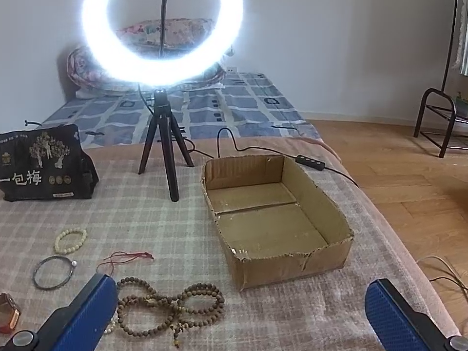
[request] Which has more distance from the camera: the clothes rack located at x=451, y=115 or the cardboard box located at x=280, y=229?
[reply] The farther one is the clothes rack.
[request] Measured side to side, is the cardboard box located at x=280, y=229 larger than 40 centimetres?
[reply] no
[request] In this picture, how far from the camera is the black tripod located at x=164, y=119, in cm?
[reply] Approximately 53.5 centimetres.
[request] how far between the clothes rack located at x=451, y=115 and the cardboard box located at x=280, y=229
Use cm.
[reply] My estimate is 178.5 centimetres.
